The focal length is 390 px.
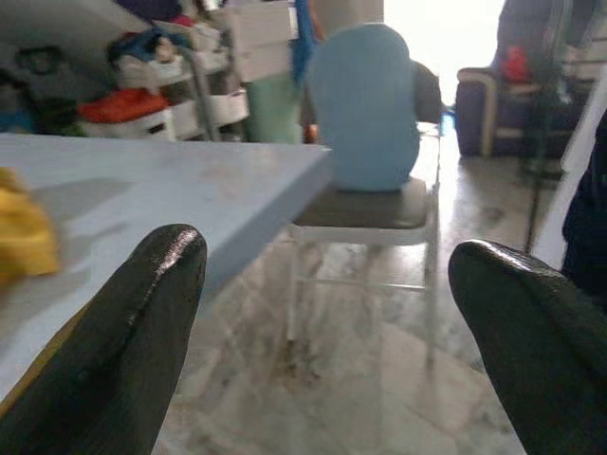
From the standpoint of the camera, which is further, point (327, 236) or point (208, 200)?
point (327, 236)

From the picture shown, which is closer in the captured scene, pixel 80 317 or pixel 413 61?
pixel 80 317

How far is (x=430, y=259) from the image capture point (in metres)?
1.071

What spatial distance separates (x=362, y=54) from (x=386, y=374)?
0.838 m

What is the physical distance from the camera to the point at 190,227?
0.324 ft

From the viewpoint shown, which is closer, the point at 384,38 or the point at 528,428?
the point at 528,428

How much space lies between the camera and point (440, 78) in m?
1.015

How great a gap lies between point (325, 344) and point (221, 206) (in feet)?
2.699

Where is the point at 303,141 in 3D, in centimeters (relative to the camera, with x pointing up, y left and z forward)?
(24.8, 1.4, 113.9)

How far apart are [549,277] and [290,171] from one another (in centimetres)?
39.9

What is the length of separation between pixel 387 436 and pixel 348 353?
25.1 centimetres

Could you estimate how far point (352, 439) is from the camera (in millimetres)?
887

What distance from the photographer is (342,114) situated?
102.7 cm

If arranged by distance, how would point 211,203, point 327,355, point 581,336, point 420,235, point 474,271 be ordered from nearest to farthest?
point 581,336
point 474,271
point 211,203
point 420,235
point 327,355

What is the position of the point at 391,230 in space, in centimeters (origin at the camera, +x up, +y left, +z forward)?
(-1.2, -19.5, 90.3)

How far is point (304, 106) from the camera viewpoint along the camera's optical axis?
1088 millimetres

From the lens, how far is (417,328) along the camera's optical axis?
3.752 ft

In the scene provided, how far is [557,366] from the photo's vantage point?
0.216 ft

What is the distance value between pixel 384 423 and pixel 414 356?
0.215 metres

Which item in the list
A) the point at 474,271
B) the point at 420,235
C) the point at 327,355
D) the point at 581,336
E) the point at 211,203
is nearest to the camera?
the point at 581,336

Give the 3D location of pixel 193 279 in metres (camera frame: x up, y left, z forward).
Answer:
(-0.013, 0.027, 0.091)

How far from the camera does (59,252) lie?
35.0 cm

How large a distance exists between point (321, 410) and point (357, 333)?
266 mm
